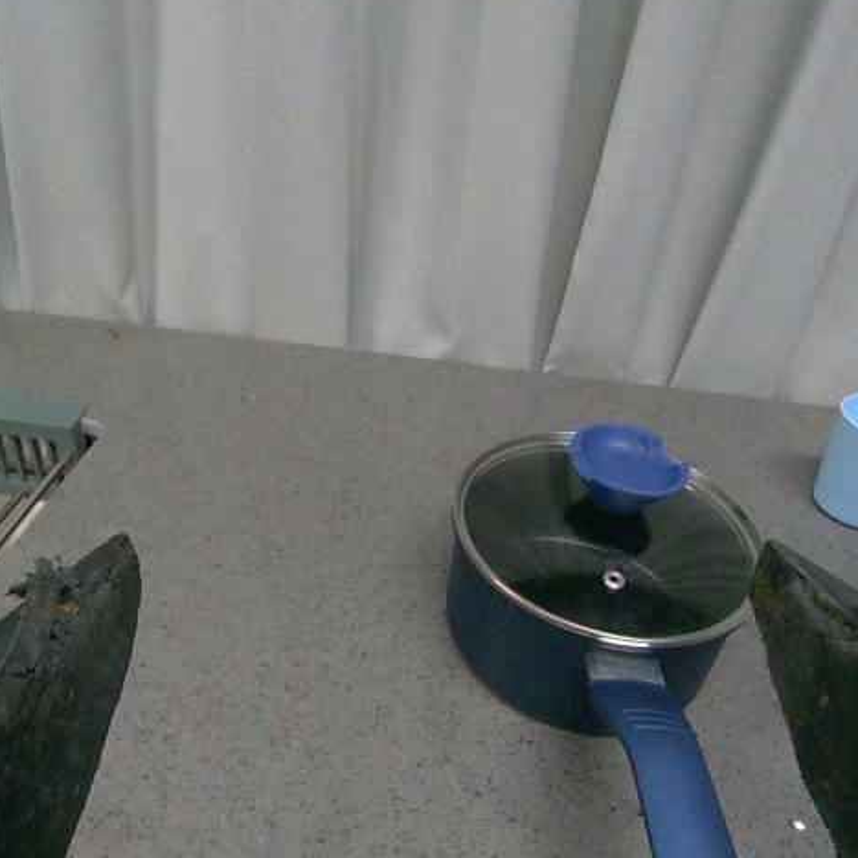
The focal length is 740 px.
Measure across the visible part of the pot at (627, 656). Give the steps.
True span ≈ 14.0 cm
Opposite edges: (451, 631), (716, 653)
Span in the image = sqrt((716 - 451)^2 + (653 - 631)^2) = 266 px
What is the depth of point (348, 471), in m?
0.577
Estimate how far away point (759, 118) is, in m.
0.587
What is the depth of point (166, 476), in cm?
56.0
